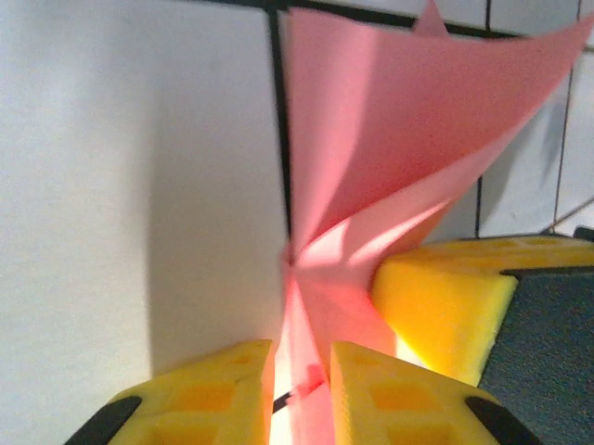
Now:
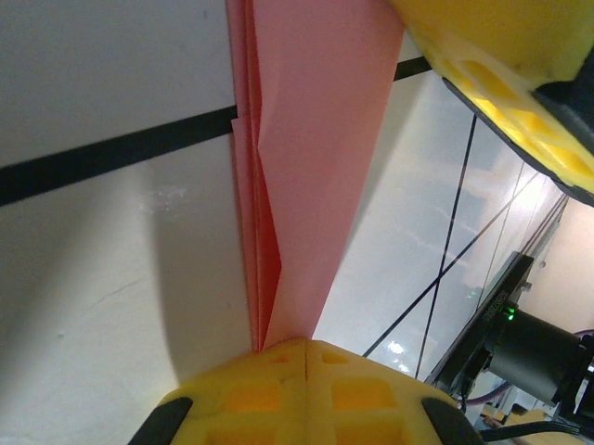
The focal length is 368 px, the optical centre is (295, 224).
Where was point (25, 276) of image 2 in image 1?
out of view
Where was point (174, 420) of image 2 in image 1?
on the gripper
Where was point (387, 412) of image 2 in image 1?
on the gripper
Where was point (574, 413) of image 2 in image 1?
out of view
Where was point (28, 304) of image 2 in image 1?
out of view
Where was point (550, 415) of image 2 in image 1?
out of view
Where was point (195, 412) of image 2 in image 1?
on the gripper
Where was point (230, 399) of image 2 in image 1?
on the gripper
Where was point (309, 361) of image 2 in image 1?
on the gripper
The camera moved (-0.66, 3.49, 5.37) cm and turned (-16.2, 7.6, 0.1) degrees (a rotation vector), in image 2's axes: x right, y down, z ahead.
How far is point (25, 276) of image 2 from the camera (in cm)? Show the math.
Match in image 1: out of view, so can't triangulate
Depth by eye: about 4.4 cm
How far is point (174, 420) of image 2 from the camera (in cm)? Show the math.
Match in image 1: it moves with the camera, so can't triangulate
Depth by eye: about 5.8 cm
